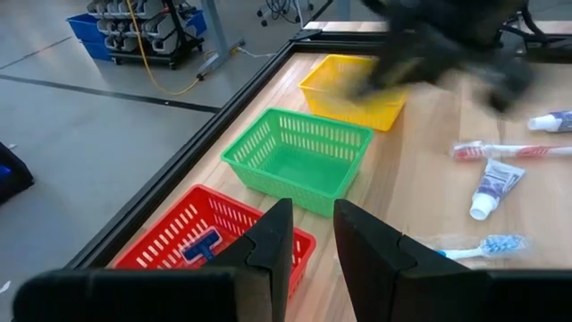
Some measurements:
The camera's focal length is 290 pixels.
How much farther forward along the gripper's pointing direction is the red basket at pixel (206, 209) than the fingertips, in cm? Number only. 18.7
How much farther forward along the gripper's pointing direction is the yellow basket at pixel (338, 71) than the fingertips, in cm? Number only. 42.7
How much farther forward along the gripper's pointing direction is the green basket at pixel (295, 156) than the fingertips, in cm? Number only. 28.7
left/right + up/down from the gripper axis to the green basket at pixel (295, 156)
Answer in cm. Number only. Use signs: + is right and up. (-0.2, -7.4)
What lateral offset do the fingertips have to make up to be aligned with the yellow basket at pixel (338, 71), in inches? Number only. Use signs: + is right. 2.9
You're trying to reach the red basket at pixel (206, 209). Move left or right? left
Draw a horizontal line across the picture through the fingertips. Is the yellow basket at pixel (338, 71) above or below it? above
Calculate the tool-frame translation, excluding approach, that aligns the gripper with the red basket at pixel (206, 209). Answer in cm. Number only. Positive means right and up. (-10.2, -10.2)
